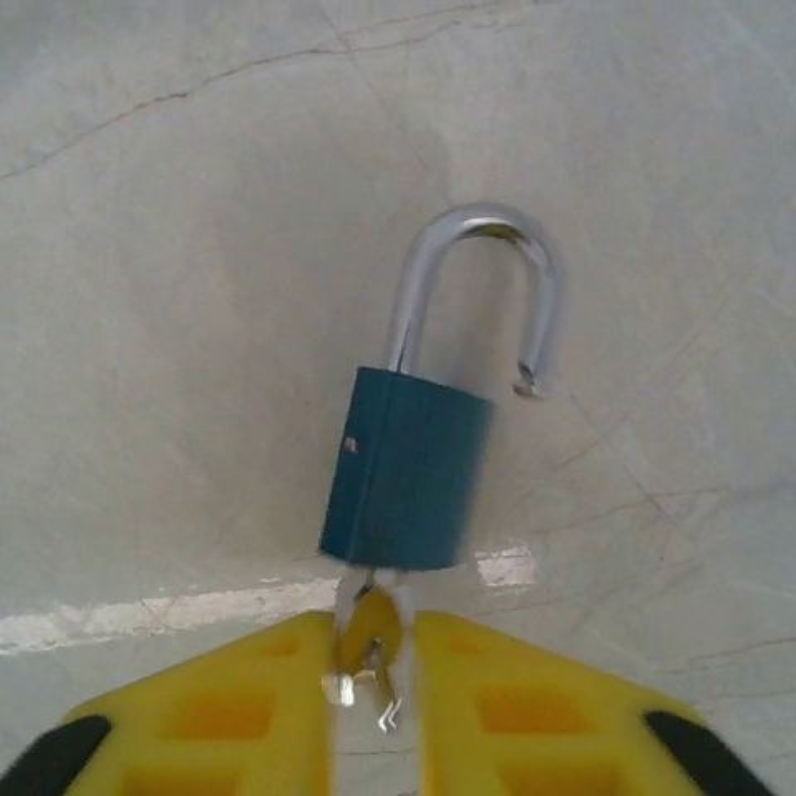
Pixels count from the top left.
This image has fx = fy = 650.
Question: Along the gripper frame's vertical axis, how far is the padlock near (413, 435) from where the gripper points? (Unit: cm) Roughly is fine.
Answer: 3 up

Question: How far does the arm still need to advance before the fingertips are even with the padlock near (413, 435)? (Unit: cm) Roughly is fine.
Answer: 1

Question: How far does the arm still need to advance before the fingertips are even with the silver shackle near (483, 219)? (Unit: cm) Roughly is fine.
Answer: 3

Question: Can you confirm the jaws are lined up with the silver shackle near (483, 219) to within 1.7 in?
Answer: no

